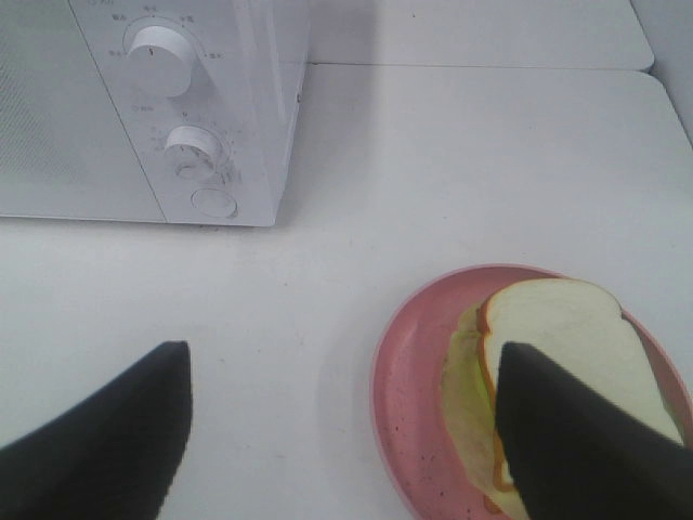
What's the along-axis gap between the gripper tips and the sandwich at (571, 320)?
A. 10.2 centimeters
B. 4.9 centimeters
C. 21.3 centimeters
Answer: C
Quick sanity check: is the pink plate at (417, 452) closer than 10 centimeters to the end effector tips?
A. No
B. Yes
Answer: A
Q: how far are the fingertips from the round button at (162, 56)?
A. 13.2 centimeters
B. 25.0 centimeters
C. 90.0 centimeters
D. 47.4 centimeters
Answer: B
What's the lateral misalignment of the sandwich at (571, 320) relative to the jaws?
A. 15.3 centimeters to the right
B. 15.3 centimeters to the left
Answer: A
